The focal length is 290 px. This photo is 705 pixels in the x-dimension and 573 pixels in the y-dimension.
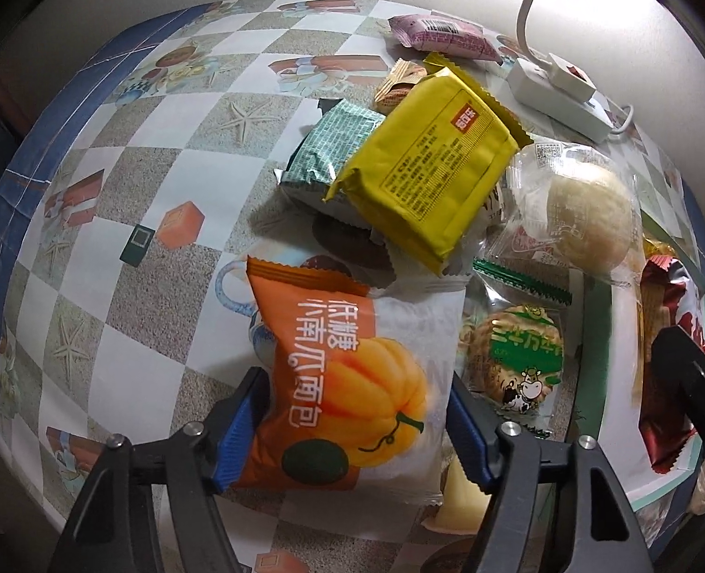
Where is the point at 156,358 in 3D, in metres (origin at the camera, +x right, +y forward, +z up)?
(-0.102, 0.121, -0.036)

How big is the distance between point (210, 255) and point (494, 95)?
0.824 ft

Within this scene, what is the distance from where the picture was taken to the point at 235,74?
0.175 m

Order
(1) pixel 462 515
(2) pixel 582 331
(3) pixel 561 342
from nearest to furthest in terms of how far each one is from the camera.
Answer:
(1) pixel 462 515 → (3) pixel 561 342 → (2) pixel 582 331

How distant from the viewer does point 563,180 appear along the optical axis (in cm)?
10.2

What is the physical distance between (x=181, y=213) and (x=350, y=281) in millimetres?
114

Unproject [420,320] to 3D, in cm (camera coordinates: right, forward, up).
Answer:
(2.3, 9.6, -1.2)

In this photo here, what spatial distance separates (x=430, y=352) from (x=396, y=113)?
86mm

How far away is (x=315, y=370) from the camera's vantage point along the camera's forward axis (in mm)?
81

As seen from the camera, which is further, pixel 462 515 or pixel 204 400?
pixel 204 400

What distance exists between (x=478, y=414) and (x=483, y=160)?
0.308 feet

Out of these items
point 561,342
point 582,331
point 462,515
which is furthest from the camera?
point 582,331

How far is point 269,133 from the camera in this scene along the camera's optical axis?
15.8cm

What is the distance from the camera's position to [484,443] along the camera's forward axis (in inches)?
2.62

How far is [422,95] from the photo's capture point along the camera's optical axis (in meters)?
0.089

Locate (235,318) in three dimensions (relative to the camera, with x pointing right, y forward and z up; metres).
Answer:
(-0.056, 0.129, -0.015)

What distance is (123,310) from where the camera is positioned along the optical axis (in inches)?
4.94

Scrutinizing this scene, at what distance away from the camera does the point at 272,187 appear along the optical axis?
5.82 inches

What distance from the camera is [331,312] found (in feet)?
0.296

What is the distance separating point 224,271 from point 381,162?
0.092 meters

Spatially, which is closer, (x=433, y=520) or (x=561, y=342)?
(x=433, y=520)

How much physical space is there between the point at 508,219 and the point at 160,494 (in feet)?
0.790

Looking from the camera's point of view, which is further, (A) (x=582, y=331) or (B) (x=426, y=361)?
(A) (x=582, y=331)
